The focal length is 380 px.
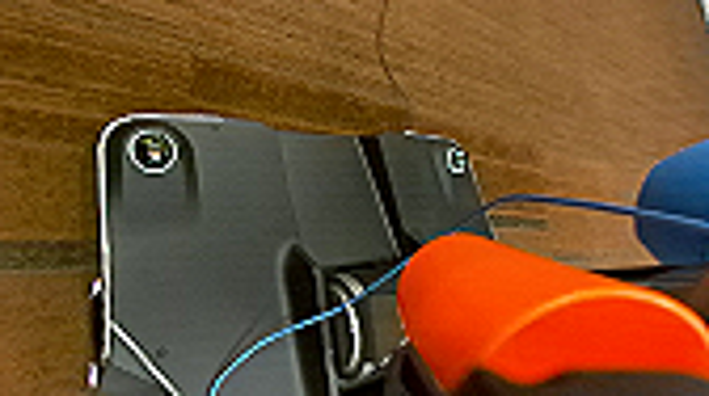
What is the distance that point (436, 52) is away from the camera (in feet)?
3.780

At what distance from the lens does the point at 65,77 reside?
669 mm

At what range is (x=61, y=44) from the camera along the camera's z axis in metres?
0.674

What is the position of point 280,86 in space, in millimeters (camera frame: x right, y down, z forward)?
(-160, -244, 831)

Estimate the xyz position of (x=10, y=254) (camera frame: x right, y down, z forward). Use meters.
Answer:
(-0.513, 0.085, 0.570)

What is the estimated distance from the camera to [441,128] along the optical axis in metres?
1.110

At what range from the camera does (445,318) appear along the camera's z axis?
0.488ft

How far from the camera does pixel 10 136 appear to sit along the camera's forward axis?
605 mm

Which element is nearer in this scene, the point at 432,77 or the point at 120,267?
the point at 120,267

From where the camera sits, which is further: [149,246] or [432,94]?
[432,94]

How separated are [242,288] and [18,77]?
0.539 m

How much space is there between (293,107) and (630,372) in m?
0.826

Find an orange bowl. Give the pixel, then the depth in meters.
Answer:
[529, 305], 0.124 meters

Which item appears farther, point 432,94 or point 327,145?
point 432,94

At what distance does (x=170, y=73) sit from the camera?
2.444 feet

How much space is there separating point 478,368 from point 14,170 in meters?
0.769

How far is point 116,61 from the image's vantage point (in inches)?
28.53

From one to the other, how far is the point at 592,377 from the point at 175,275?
43.2 cm
